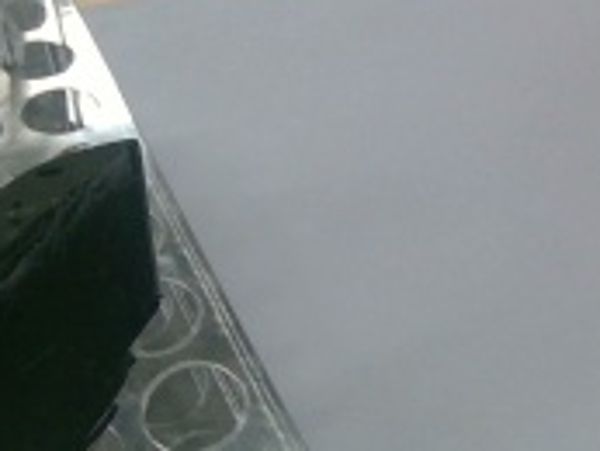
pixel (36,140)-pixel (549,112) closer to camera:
pixel (36,140)
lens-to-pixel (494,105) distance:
32.7 cm
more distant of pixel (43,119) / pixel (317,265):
pixel (317,265)
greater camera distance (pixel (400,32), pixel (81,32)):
pixel (400,32)
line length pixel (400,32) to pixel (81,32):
17.6 cm
